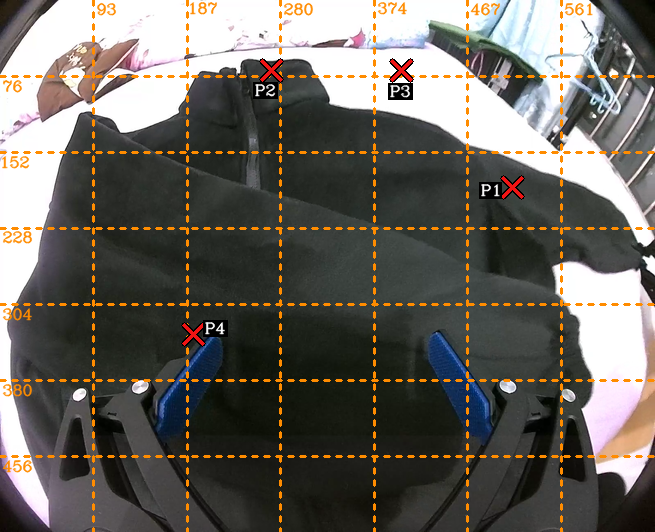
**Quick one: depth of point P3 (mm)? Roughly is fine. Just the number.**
447

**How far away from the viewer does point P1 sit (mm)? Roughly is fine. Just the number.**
228

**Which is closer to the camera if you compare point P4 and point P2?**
point P4

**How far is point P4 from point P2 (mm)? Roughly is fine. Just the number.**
274

